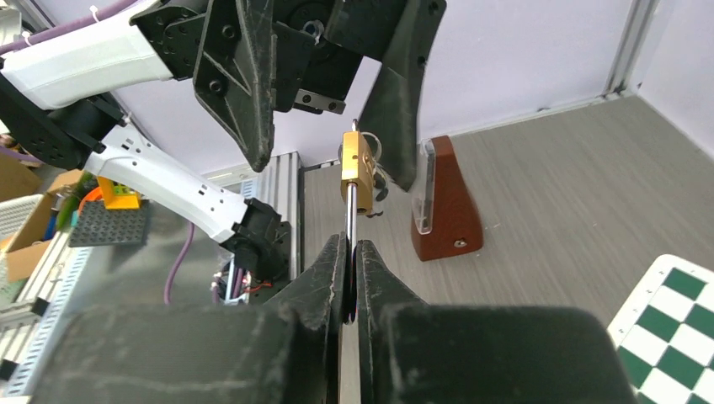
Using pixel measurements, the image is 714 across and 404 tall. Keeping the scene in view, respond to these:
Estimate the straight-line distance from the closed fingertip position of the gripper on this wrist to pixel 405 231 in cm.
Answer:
50.0

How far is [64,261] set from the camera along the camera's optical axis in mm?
778

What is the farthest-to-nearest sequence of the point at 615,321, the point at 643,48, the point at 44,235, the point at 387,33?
the point at 44,235
the point at 643,48
the point at 615,321
the point at 387,33

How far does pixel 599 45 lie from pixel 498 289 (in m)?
0.564

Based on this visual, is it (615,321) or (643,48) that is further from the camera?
(643,48)

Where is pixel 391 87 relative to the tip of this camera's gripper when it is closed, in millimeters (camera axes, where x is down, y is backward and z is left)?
(-87, -71, -23)

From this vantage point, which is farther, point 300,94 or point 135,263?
point 135,263

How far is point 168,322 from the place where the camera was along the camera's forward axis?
0.109ft

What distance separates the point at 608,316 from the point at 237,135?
522 millimetres

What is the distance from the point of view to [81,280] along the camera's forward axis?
730mm

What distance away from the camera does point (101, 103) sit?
1.386ft

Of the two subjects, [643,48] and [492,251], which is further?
[643,48]

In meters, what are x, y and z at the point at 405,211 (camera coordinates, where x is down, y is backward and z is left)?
(0.016, -0.670, -0.085)

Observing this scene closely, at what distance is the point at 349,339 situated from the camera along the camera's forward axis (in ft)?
1.753

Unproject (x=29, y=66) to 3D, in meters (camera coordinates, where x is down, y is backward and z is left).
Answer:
(-0.128, -0.336, 0.308)

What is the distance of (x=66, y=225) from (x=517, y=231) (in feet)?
3.204

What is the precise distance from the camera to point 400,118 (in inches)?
8.34

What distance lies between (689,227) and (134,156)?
776mm

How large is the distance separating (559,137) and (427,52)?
0.598 m

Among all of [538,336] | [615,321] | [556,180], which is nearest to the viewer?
[538,336]

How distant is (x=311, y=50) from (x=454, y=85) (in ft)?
2.023

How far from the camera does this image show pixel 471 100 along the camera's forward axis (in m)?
0.799

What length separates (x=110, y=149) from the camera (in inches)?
17.02

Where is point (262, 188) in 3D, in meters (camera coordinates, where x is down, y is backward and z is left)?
(-0.031, -0.796, 0.212)

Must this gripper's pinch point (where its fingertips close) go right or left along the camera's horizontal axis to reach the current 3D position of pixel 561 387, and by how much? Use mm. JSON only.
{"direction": "right", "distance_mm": 20}

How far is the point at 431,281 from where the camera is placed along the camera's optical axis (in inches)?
22.31

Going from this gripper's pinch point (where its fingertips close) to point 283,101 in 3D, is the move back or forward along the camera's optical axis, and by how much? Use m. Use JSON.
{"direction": "forward", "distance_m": 0.078}
